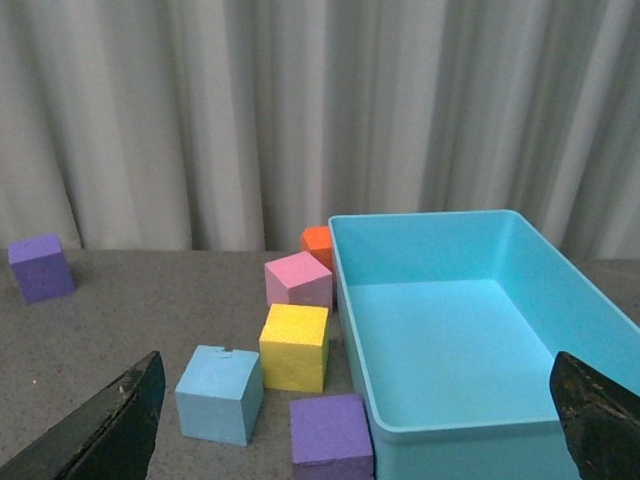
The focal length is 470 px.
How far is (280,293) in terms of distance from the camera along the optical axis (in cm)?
53.6

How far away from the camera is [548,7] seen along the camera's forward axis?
1.861 ft

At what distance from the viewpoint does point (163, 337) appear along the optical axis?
53.7cm

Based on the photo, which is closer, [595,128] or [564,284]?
[564,284]

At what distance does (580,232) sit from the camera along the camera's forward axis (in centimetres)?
73.8

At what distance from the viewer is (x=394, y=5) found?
604mm

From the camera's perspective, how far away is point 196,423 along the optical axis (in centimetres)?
40.3

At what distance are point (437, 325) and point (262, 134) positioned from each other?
353 millimetres

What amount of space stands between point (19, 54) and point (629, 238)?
0.86m

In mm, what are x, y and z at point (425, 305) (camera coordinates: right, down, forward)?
(132, 83, 593)

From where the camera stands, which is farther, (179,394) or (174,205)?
(174,205)

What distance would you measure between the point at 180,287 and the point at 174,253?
0.318ft

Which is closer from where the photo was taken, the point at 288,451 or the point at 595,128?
the point at 288,451

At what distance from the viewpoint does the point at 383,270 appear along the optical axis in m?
0.63

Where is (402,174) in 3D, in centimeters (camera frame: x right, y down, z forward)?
(11.9, -9.5, 68.9)

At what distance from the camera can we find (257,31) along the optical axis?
61.0cm

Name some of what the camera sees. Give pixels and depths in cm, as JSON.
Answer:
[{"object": "notched blue block", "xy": [220, 393], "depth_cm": 39.0}]

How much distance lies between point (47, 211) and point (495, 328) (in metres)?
0.64
